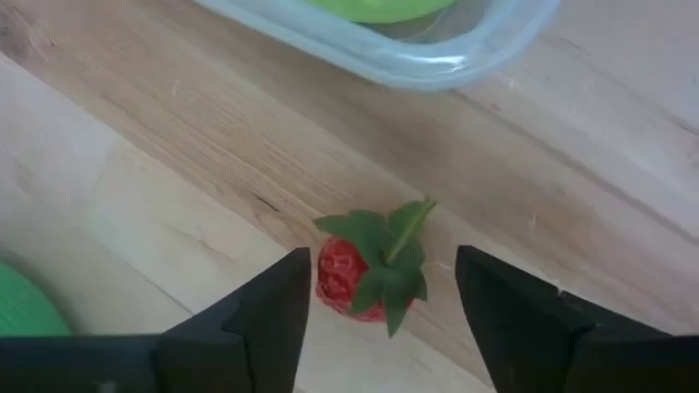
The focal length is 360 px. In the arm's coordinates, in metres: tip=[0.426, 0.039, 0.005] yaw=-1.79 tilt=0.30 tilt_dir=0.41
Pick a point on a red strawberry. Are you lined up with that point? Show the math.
Red strawberry: pixel (355, 276)
Where the gripper would land: (385, 258)
Offset right in the image ≈ -0.008 m
Offset up in the image ≈ -0.005 m
Image right, in the arm's axes = (cos(yaw), sin(yaw)) = (cos(-1.79), sin(-1.79)) = (-0.217, -0.976)
Image up, in the arm's axes = (-sin(yaw), cos(yaw)) = (0.976, -0.217)
Move = offset right × image right + offset up × image up = -0.008 × (-0.217, -0.976) + (-0.005) × (0.976, -0.217) = (-0.003, 0.009) m
Target = tip + move = (0.426, 0.039) + (-0.003, 0.009) = (0.423, 0.048) m
Length of the move = √((-0.003)² + 0.009²) = 0.009 m
Lined up (within 0.02 m)? 0.009 < 0.02, so yes
